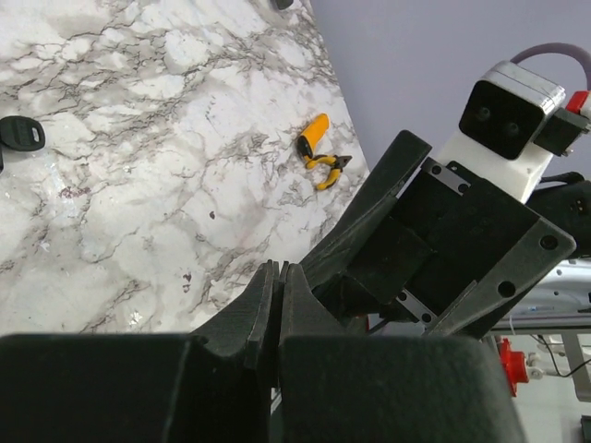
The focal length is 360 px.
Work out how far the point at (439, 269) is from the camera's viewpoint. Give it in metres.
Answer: about 0.220 metres
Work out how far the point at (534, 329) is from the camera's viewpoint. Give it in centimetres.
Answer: about 72.2 centimetres
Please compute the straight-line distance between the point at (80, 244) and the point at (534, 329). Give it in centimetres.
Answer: about 80.4 centimetres
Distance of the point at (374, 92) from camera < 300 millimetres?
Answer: no
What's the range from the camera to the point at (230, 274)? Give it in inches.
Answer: about 16.5 inches
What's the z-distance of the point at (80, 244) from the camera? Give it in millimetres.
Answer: about 299 millimetres
